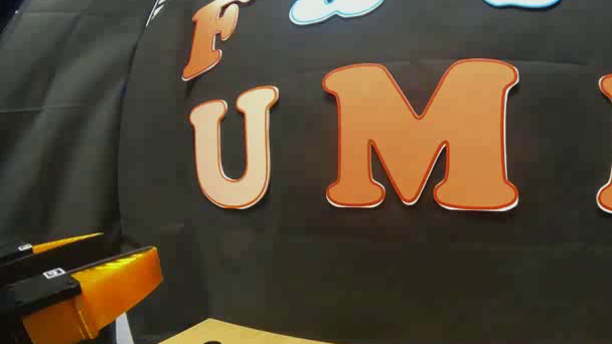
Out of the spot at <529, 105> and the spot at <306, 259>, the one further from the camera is the spot at <306, 259>.
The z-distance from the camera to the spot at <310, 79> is 71.1 cm.
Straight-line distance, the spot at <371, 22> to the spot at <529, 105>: 39.4 cm.
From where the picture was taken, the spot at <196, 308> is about 81.7 cm away.
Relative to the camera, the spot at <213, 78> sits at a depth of 87.8 cm.
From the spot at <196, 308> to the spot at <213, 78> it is 72.1 cm.
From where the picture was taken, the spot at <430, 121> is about 56.7 cm away.
